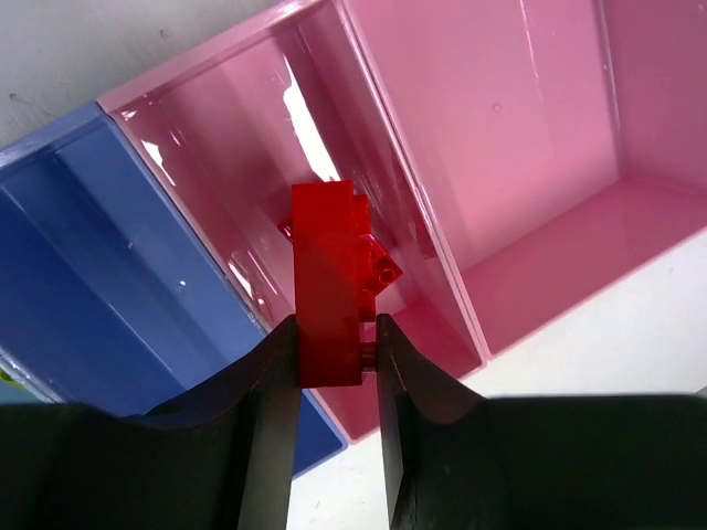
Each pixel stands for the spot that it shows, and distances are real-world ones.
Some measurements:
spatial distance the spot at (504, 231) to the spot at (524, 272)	3 cm.
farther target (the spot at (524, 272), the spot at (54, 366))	The spot at (524, 272).
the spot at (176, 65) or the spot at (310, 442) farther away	The spot at (310, 442).
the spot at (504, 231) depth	26 cm.
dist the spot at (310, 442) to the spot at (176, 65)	16 cm.
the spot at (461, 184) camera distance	24 cm.
